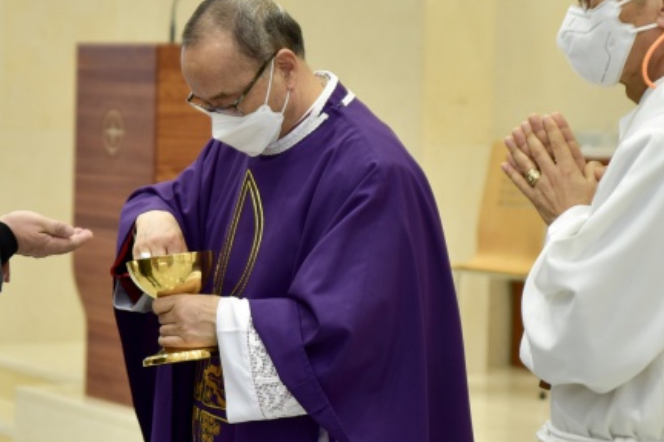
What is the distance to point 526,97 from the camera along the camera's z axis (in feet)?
25.6

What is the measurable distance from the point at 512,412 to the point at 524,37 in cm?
178

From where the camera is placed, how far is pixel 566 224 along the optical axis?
279 cm

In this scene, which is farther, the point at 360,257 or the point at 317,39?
the point at 317,39

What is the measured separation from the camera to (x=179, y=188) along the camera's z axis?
135 inches

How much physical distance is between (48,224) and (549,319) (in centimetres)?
82

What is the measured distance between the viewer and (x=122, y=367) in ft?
22.2

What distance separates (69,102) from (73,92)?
105 mm

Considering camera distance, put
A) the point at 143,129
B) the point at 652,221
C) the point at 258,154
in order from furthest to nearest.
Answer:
the point at 143,129 > the point at 258,154 > the point at 652,221

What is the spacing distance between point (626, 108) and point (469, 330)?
1201 mm

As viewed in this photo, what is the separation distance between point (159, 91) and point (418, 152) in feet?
4.08

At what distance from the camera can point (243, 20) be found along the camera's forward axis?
3.07 m

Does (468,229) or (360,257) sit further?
(468,229)

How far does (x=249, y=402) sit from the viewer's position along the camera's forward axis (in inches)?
119

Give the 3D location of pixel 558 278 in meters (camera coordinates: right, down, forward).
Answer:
(0.33, 0.08, 2.74)

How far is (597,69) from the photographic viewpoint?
2.91 meters

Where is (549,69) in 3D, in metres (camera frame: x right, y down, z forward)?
(0.91, -0.64, 7.83)

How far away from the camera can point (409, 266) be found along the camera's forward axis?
3065 millimetres

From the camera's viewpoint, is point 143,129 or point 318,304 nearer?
point 318,304

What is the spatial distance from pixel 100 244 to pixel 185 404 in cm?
371

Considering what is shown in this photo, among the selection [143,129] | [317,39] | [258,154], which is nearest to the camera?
[258,154]

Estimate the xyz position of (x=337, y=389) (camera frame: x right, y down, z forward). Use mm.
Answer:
(8, 273, 3020)

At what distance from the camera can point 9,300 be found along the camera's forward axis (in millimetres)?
8646
